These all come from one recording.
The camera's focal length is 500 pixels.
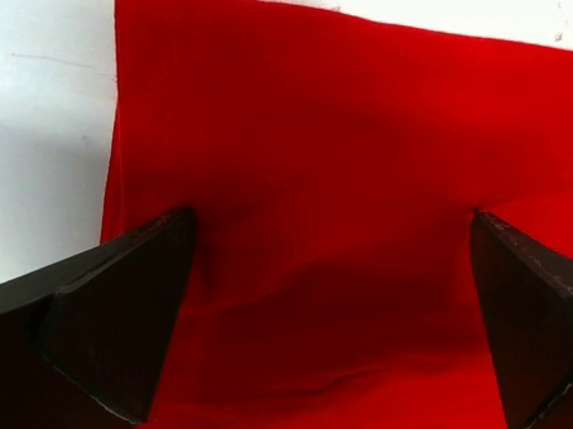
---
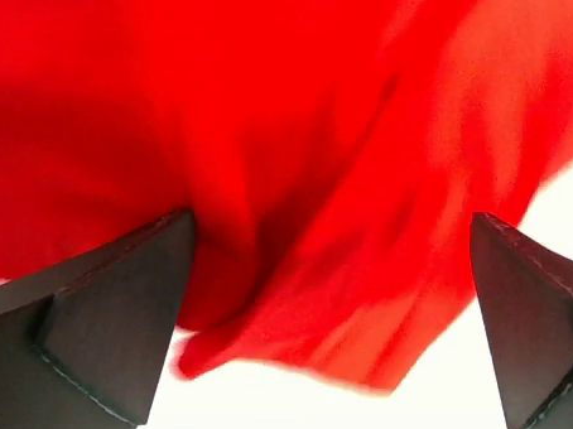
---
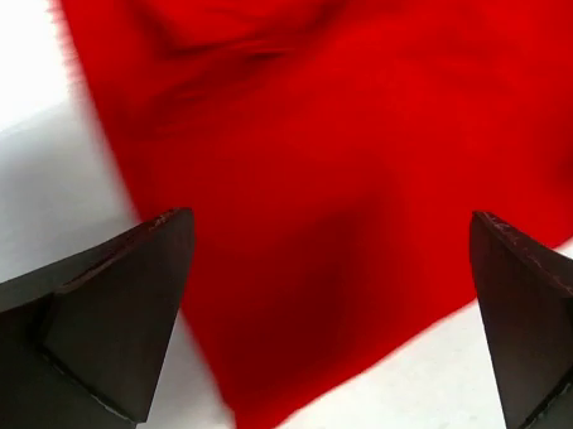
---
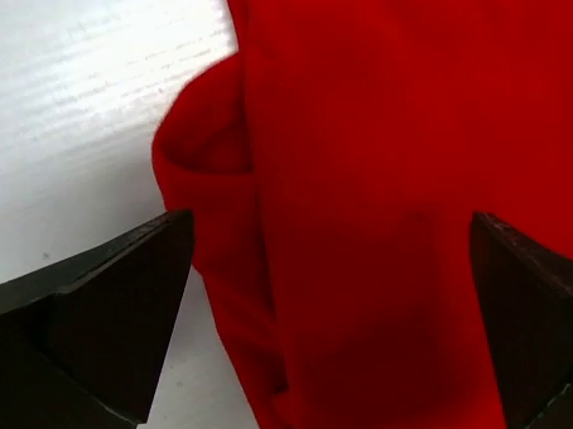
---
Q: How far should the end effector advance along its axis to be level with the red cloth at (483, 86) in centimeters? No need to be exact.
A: 6
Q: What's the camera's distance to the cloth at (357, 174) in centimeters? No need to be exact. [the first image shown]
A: 15
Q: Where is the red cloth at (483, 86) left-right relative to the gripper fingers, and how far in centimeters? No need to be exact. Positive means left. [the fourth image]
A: -5
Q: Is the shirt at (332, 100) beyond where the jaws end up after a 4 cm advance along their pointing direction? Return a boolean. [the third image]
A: true
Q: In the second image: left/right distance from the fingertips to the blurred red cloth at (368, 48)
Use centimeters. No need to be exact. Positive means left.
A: -1
